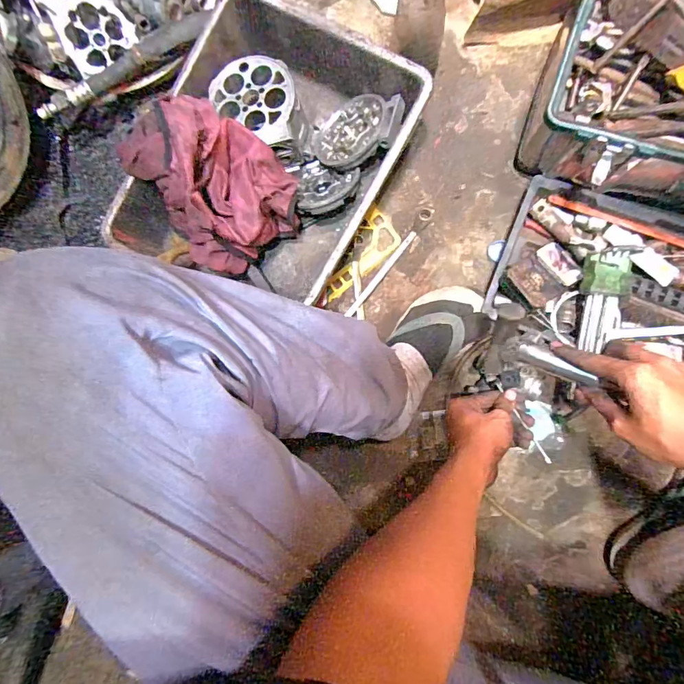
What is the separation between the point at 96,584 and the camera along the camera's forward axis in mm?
231

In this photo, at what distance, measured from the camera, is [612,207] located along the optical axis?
0.58 m

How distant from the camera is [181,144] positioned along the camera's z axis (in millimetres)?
467

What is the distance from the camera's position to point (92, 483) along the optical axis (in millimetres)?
214

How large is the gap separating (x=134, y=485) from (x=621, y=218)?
2.163ft

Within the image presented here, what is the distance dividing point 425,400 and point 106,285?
49.2 centimetres

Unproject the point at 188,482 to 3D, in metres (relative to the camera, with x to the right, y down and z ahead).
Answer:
(-0.084, 0.077, 0.234)

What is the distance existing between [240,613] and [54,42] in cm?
77.1

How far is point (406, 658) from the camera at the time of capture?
26.3cm

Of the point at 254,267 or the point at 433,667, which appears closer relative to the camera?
the point at 433,667

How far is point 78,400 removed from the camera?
0.21 meters

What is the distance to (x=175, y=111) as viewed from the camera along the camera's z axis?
1.493ft

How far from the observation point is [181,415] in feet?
0.77

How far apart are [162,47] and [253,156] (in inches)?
9.50

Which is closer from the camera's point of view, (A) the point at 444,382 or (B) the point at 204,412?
(B) the point at 204,412

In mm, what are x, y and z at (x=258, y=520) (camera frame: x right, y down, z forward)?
(-51, 109, 261)

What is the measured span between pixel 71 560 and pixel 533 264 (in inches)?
22.88

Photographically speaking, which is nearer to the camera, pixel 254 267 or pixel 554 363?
pixel 554 363

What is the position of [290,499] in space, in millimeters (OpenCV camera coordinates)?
(-35, 107, 289)

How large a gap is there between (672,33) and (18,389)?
2.377 feet

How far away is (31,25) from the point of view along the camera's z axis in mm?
624

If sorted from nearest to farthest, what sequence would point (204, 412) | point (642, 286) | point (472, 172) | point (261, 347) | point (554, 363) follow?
point (204, 412) → point (261, 347) → point (554, 363) → point (642, 286) → point (472, 172)

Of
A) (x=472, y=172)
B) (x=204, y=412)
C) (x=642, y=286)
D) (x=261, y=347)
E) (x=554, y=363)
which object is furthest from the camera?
(x=472, y=172)
